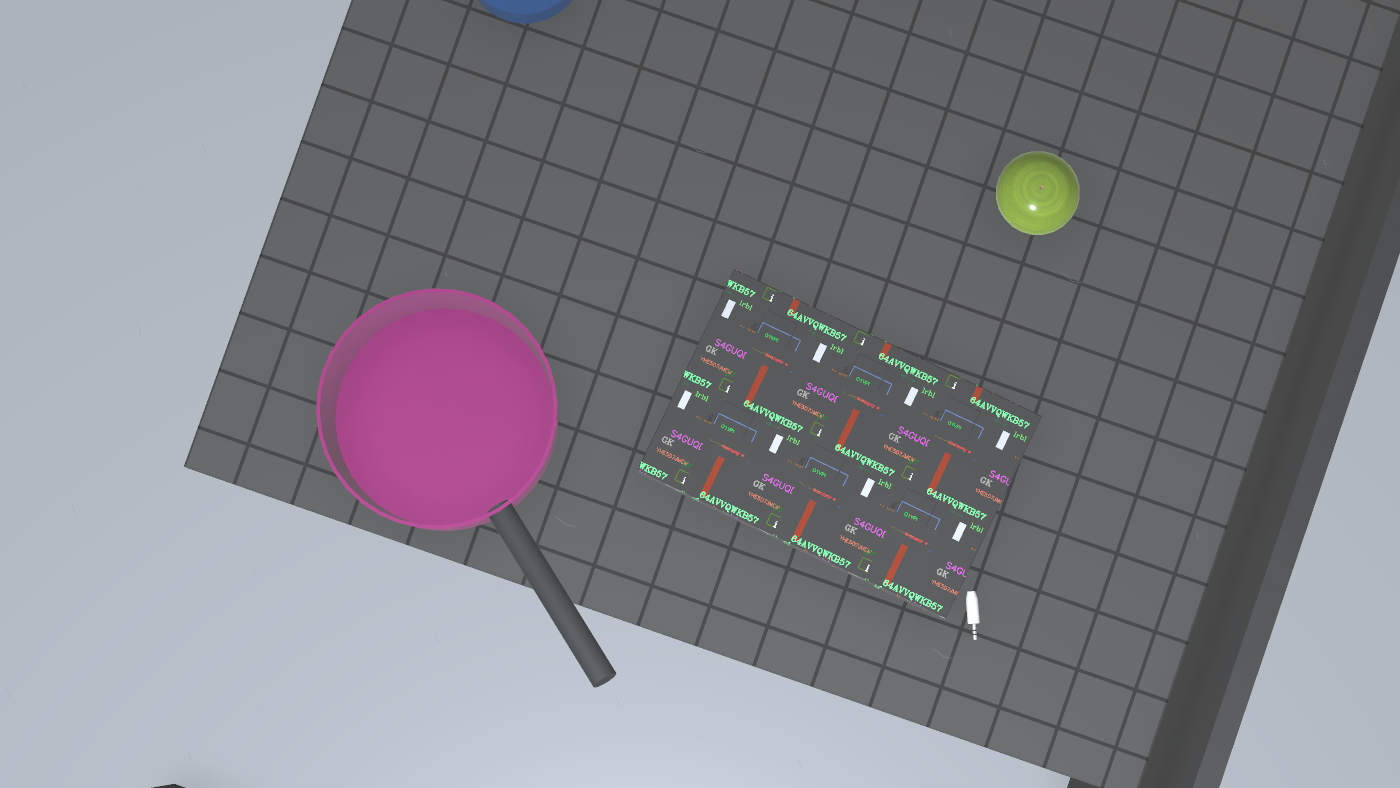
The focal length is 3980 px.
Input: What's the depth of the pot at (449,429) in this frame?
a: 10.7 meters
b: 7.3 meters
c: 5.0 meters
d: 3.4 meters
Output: d
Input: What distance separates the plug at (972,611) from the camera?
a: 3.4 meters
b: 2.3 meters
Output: a
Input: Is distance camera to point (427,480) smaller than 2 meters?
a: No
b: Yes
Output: a
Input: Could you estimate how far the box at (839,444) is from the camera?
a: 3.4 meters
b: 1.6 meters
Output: a
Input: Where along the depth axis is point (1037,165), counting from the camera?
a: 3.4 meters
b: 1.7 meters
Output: a
